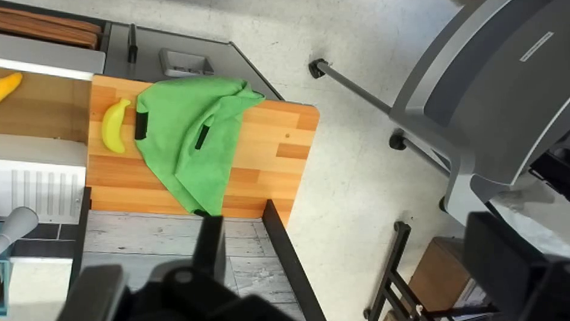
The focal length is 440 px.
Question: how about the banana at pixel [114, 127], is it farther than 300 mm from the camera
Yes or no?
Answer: yes

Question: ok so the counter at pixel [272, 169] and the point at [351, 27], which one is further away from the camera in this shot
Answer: The point at [351, 27] is the farther one.

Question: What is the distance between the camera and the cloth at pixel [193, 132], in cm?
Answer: Depth: 70.4 cm.

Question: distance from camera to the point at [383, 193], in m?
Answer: It's about 1.579 m away.

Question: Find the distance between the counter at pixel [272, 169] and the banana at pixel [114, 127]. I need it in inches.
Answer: Roughly 10.8 in.

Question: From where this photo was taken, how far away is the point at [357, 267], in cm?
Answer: 170.9 cm from the camera.

